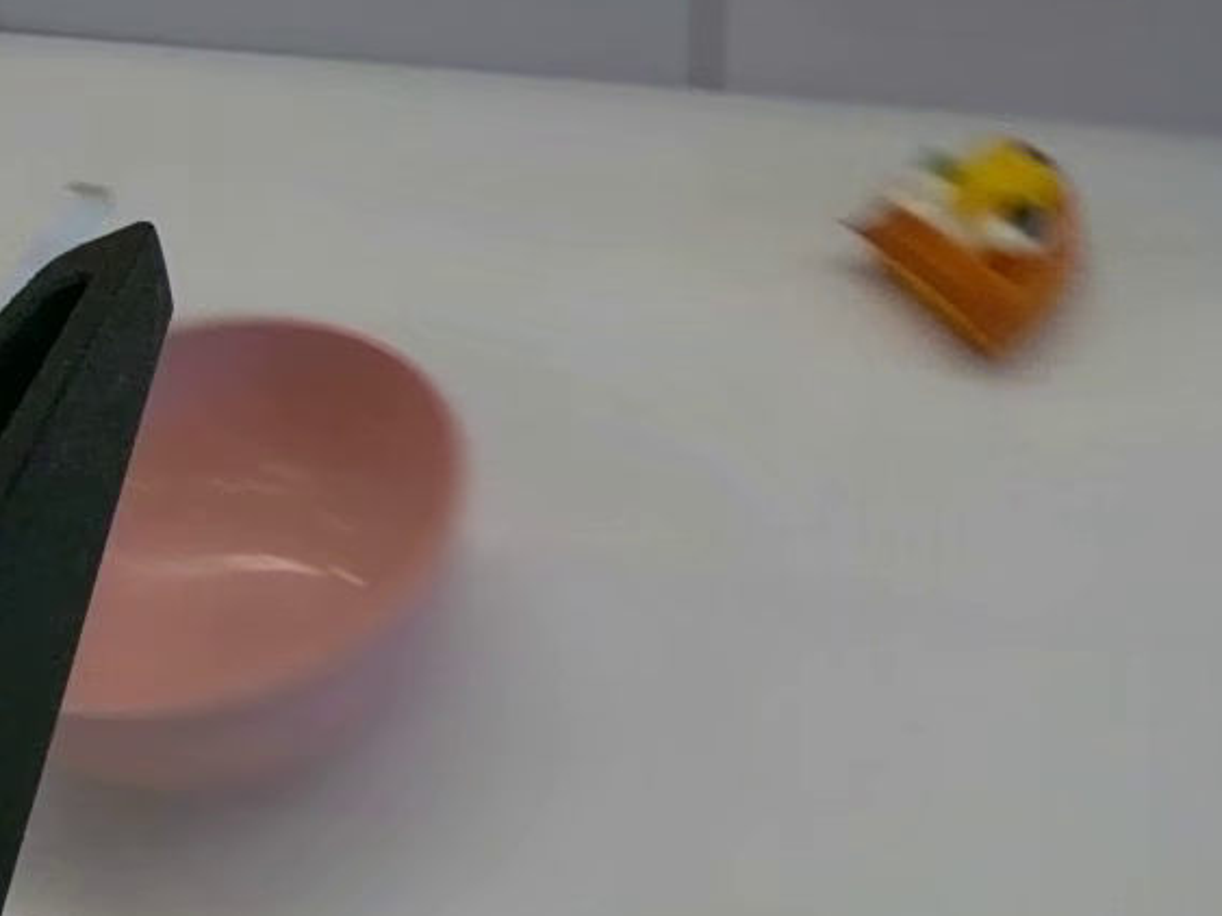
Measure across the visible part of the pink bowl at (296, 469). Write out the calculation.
Real span: about 13.0 cm
Edges: (207, 786), (337, 331)
Span in pixels = sqrt((337 - 207)^2 + (786 - 331)^2) = 473 px
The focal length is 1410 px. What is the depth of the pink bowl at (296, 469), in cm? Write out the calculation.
Depth = focal length * real span / span in pixels = 1410 * 13.0 / 473 = 38.8 cm
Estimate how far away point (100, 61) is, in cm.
73.4
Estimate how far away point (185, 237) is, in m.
0.599
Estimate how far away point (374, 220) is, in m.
0.606
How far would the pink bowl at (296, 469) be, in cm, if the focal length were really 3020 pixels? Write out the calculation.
Depth = focal length * real span / span in pixels = 3020 * 13.0 / 473 = 83.0 cm
